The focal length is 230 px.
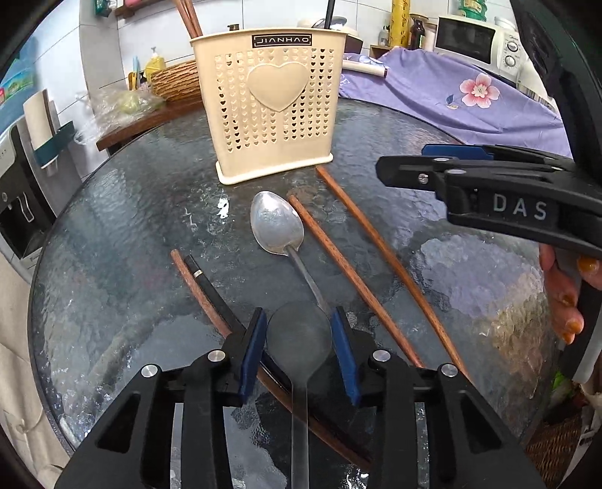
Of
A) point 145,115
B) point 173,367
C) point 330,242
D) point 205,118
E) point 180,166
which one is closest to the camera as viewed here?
point 173,367

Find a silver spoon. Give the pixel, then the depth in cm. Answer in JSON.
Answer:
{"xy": [276, 227], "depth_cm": 16.6}

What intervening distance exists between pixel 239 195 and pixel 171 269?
10.0cm

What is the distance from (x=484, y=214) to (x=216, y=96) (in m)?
0.203

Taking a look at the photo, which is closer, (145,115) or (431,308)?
(431,308)

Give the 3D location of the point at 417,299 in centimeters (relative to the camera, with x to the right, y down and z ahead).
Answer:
(8.1, 3.2, 14.4)

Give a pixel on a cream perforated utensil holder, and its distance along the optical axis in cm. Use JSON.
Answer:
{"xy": [271, 105], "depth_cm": 17.9}

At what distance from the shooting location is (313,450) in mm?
86

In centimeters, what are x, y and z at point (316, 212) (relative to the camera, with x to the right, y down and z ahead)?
(1.4, -3.6, 20.0)

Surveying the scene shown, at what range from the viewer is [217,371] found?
0.069 meters

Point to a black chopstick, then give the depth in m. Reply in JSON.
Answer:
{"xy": [213, 295], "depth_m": 0.143}

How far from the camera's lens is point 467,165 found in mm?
70

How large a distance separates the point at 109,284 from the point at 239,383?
0.170 metres

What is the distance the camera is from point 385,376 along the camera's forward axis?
65 millimetres

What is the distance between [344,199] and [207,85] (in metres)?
0.161

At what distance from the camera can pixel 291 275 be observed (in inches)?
6.27

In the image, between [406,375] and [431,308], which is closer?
[406,375]

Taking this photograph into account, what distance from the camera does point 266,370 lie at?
0.114 metres

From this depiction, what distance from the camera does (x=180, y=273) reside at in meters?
0.159

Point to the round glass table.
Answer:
[124, 210]

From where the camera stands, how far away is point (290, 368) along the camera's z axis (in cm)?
10.9
